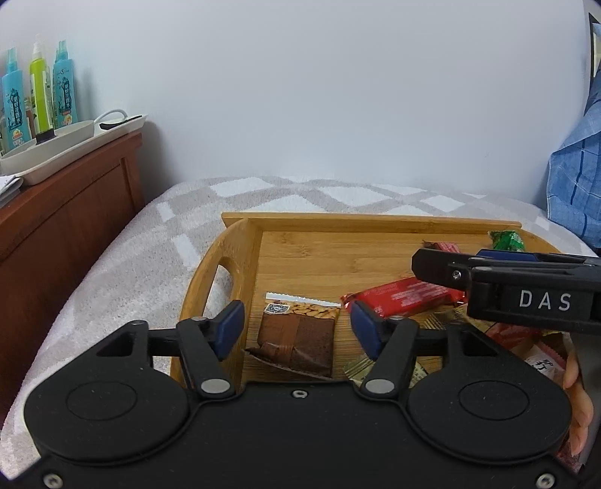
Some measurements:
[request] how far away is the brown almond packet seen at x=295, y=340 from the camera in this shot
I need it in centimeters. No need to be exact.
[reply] 16cm.
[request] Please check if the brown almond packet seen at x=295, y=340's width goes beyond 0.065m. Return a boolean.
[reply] False
